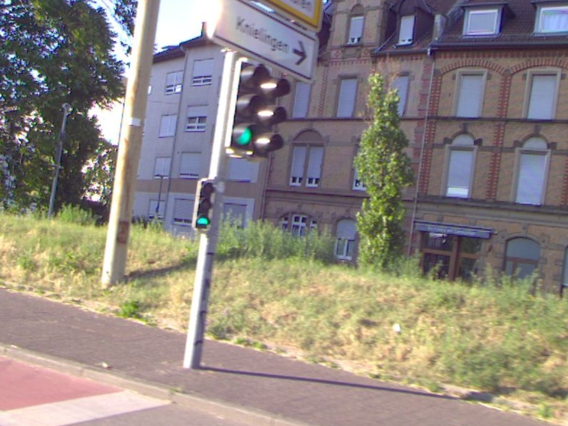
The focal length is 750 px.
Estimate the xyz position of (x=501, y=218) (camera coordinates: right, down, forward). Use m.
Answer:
(9.25, 0.23, 32.82)

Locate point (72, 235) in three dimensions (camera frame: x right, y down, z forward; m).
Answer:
(-3.97, 0.42, 13.94)

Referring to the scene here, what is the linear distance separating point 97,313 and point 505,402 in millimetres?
5514

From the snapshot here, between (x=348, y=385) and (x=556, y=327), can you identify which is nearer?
(x=348, y=385)

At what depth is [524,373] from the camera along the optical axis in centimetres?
815

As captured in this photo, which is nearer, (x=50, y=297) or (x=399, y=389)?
(x=399, y=389)

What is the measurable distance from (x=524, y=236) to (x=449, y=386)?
25.7m

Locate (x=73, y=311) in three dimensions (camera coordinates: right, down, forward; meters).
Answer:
(-2.91, 1.30, 10.20)

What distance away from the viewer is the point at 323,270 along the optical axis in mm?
11307

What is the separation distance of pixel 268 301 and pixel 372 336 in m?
1.94

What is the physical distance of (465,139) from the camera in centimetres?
3405

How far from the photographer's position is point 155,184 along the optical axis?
50093mm

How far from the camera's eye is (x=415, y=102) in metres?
35.4

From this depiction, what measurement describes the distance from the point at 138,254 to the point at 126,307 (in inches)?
94.9

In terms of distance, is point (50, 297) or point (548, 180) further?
point (548, 180)

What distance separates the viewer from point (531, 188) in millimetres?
32505

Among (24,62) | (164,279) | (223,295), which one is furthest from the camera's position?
(24,62)

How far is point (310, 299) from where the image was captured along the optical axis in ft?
34.1

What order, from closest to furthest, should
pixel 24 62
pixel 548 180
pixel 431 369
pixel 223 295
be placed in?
pixel 431 369
pixel 223 295
pixel 24 62
pixel 548 180

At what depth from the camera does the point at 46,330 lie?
8.46 meters

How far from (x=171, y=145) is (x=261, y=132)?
42756mm

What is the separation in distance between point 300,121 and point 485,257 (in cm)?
1223

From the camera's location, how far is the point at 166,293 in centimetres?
1085
